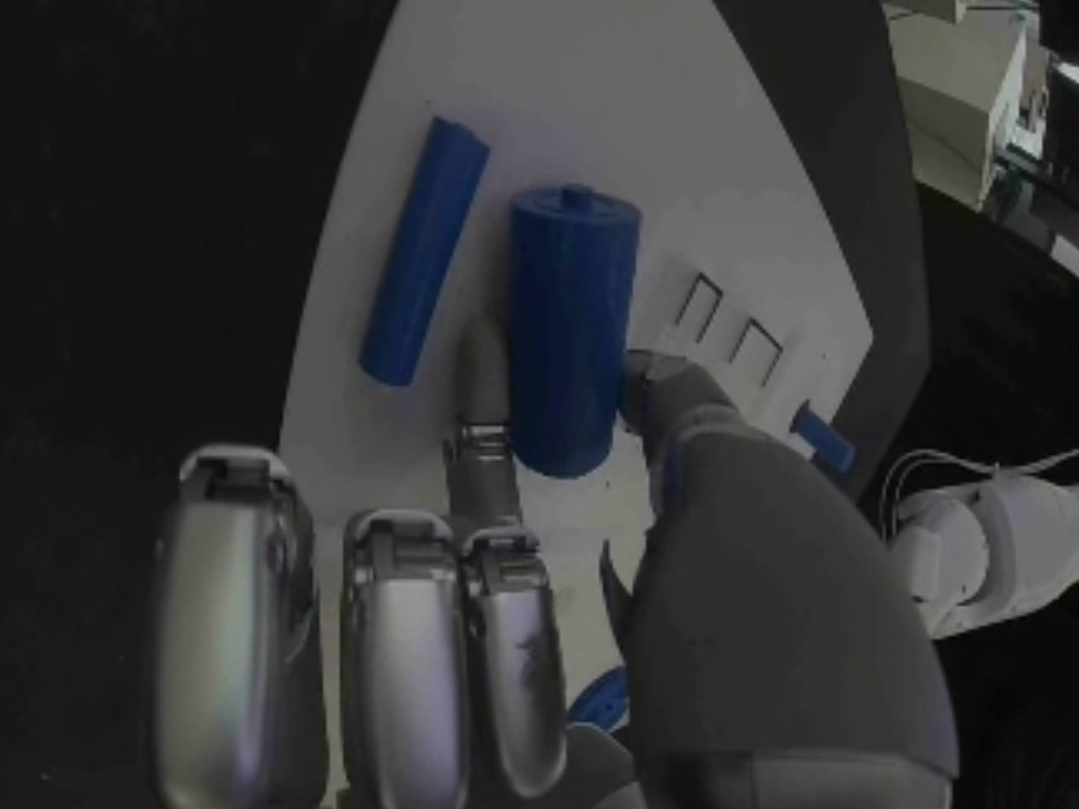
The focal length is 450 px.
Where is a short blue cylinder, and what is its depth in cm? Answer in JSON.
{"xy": [567, 324], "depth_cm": 10.7}
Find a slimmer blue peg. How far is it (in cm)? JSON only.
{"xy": [427, 248], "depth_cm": 9.1}
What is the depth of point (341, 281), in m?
0.096
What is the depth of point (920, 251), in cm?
32.1
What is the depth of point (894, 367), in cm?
41.8
